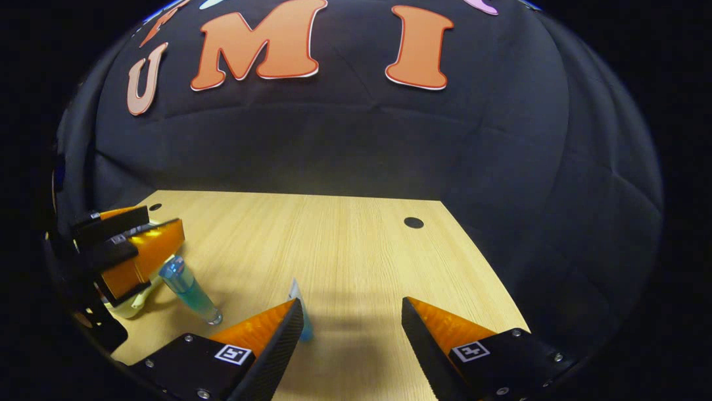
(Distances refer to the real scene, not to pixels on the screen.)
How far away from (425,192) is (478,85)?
1.316 feet

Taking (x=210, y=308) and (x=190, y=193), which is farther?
(x=190, y=193)

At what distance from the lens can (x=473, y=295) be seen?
0.303 meters

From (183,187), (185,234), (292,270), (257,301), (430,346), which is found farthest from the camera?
(183,187)

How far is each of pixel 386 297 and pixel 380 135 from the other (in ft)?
1.350

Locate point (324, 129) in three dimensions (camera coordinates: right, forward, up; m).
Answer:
(-0.076, 0.493, 0.199)

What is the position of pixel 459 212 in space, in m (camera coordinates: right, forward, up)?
(0.351, 0.660, -0.042)

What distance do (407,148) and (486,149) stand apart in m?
0.249

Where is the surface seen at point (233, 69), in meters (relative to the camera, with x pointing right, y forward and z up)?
(-0.297, 0.361, 0.375)

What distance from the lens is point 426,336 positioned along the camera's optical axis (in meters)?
0.090

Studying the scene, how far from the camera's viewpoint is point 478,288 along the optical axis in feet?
1.043

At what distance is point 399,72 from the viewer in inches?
15.99

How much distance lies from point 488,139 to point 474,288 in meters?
0.459

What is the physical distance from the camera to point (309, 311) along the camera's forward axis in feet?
0.894

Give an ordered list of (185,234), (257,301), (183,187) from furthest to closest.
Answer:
(183,187) → (185,234) → (257,301)

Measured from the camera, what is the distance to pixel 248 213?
506 millimetres

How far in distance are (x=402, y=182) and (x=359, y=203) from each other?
0.458ft

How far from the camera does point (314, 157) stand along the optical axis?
0.540m

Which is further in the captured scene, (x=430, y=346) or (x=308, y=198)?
(x=308, y=198)

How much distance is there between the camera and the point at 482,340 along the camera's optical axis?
0.215 feet

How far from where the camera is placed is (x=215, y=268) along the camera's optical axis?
31.9 centimetres

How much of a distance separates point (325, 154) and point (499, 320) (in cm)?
57.1
